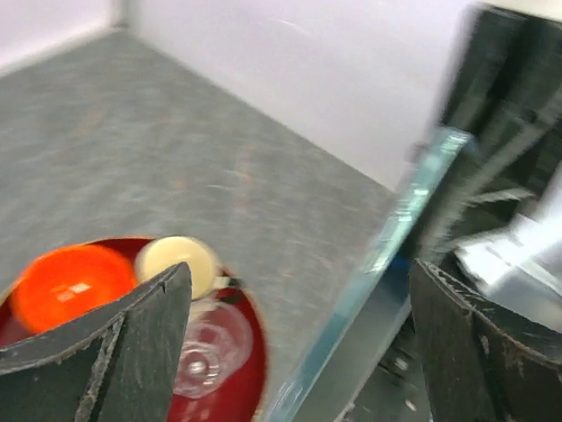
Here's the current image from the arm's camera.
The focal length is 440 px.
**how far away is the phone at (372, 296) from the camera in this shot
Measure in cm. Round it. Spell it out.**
Seventeen centimetres

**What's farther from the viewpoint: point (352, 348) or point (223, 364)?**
Point (223, 364)

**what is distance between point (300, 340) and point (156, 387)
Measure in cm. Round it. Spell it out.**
Forty-eight centimetres

